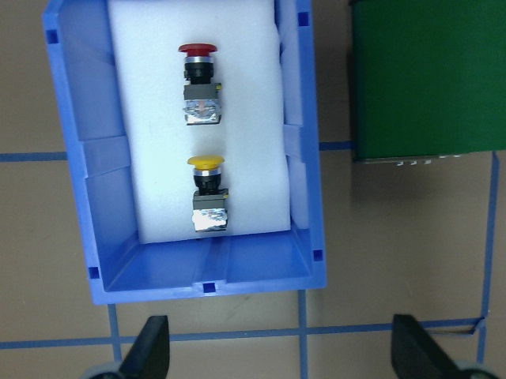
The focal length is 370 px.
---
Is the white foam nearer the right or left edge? left
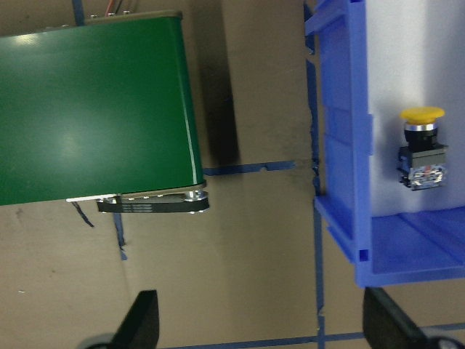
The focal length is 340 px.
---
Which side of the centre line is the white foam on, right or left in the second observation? right
